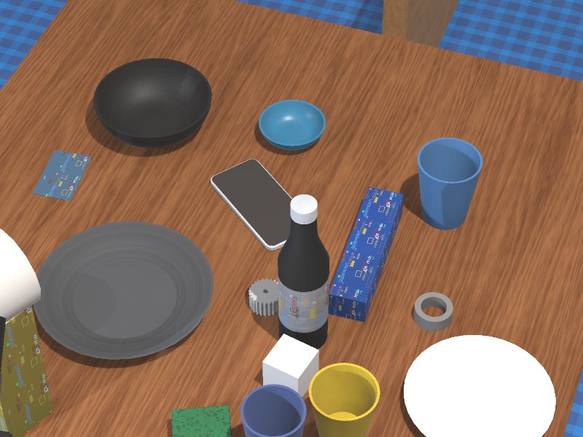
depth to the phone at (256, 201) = 192 cm.
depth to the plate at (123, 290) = 182 cm.
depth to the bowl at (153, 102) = 205 cm.
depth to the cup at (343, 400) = 168 cm.
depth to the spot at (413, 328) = 178 cm.
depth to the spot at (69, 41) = 215 cm.
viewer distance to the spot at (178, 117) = 203 cm.
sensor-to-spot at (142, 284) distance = 183 cm.
